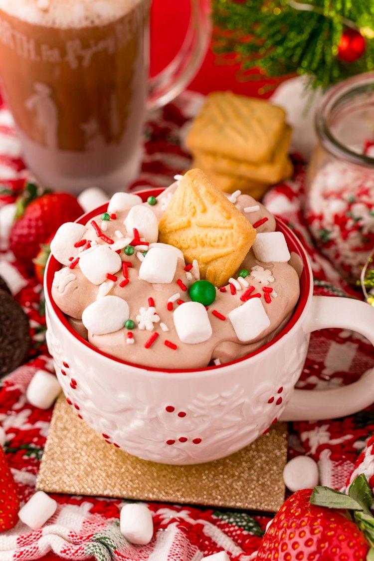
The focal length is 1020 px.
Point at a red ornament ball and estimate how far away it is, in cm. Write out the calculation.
Pixel: (351, 46)
Endpoints: (347, 62), (355, 29)
Size in the image = sqrt((355 - 347)**2 + (62 - 29)**2) = 34 px
Real size ~ 1.7 cm
Depth = focal length * real size / size in the image = 1020 * 1.7 / 34 = 51.0 cm
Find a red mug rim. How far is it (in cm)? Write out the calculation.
Pixel: (284, 331)
Endpoints: (49, 295), (309, 291)
Size in the image = sqrt((309 - 49)**2 + (295 - 291)**2) = 260 px
Real size ~ 9.9 cm
Depth = focal length * real size / size in the image = 1020 * 9.9 / 260 = 38.8 cm
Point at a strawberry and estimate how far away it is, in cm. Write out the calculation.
Pixel: (39, 220)
Endpoints: (13, 252), (64, 193)
Size in the image = sqrt((64 - 13)**2 + (252 - 193)**2) = 78 px
Real size ~ 3.7 cm
Depth = focal length * real size / size in the image = 1020 * 3.7 / 78 = 48.4 cm
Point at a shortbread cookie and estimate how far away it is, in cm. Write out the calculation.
Pixel: (207, 228)
Endpoints: (180, 182), (233, 274)
Size in the image = sqrt((233 - 180)**2 + (274 - 182)**2) = 106 px
Real size ~ 4.0 cm
Depth = focal length * real size / size in the image = 1020 * 4.0 / 106 = 38.5 cm
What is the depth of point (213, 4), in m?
0.561
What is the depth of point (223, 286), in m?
0.382
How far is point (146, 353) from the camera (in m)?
0.356
